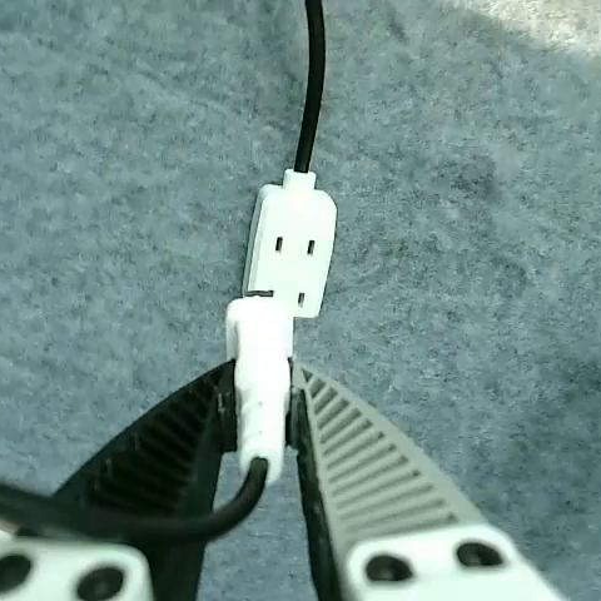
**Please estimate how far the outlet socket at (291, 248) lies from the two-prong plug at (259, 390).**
3.8 inches

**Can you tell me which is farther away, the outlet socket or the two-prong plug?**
the outlet socket

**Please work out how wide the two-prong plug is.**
0.5 inches

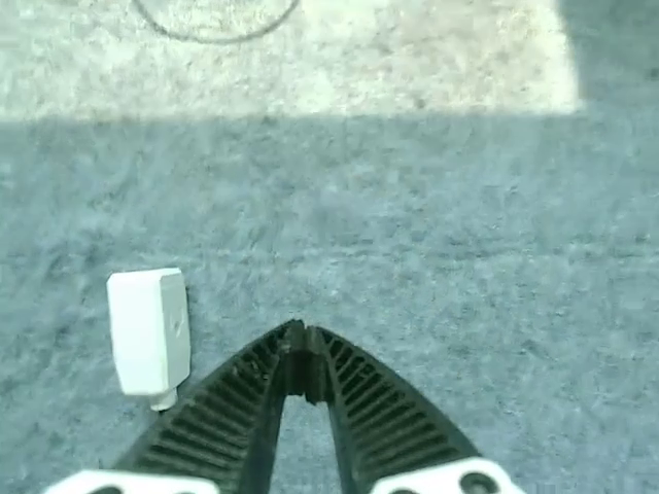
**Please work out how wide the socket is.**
1.2 inches

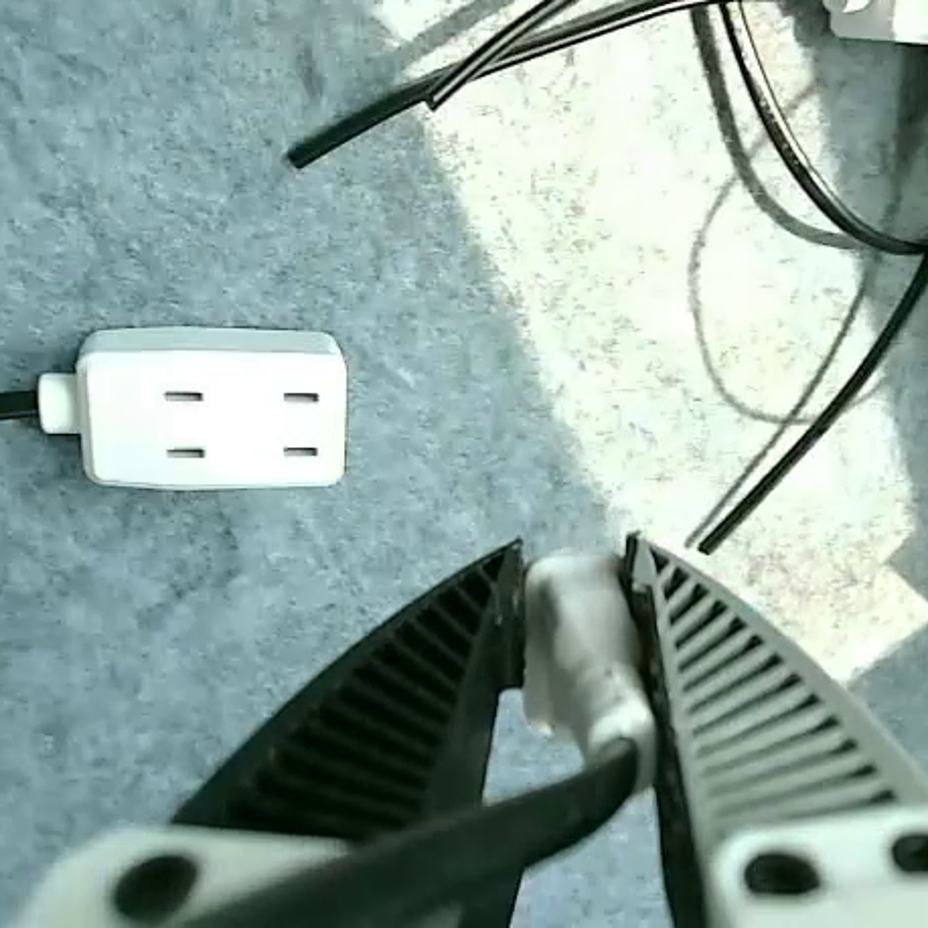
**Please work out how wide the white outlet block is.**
1.4 inches

